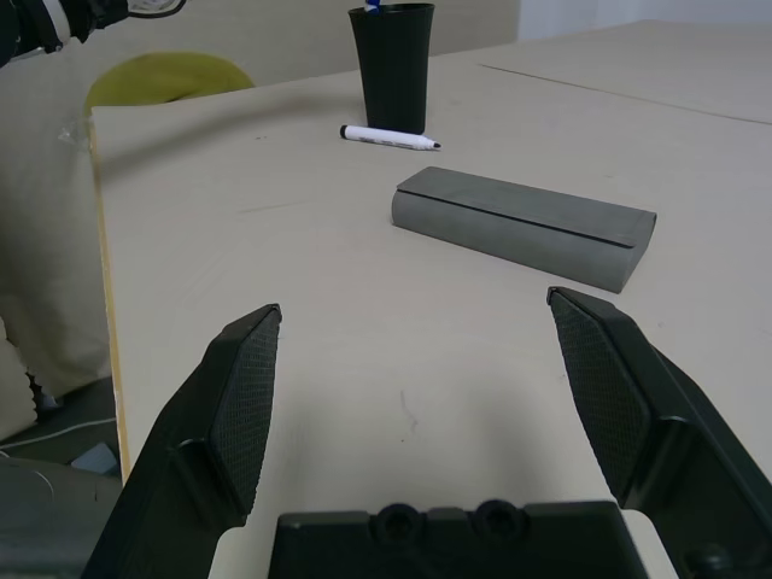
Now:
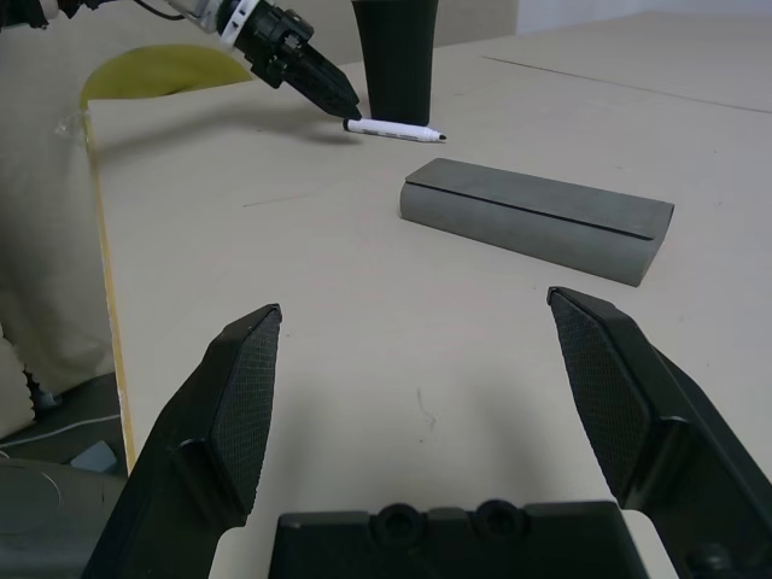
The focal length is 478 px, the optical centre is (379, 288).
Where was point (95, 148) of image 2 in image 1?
[99, 156]
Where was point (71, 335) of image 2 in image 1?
[74, 338]
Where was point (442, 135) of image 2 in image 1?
[436, 143]
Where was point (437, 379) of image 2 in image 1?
[421, 382]
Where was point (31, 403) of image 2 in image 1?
[34, 404]
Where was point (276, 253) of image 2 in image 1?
[271, 259]
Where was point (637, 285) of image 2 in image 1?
[619, 292]
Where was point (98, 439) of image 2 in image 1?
[98, 441]
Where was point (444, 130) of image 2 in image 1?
[438, 139]
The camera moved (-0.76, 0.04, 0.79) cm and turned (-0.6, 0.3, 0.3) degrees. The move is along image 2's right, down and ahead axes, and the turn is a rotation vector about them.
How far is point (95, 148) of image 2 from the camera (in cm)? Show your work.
Match in image 1: (99, 156)
Lens distortion: small
Without the rotation = (99, 156) rotated by (0.6, -0.3, -0.3) degrees = (94, 152)
Parallax in y = 152 - 148 = 4 px, too small to triangulate
Depth: about 48.7 cm
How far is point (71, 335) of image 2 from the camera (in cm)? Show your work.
Match in image 1: (74, 338)
Lens distortion: small
Without the rotation = (74, 338) rotated by (0.6, -0.3, -0.3) degrees = (71, 335)
Parallax in x = 71 - 71 = 0 px, too small to triangulate
Depth: about 114.4 cm
